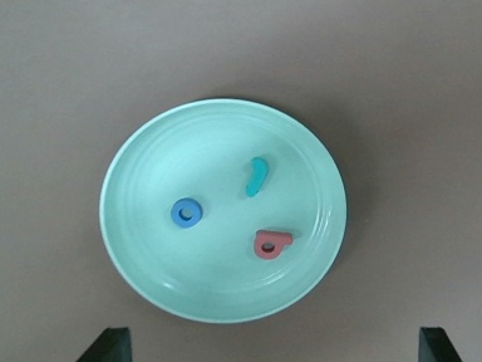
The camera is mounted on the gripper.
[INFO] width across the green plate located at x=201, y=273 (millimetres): 197
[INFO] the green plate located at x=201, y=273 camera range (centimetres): 42
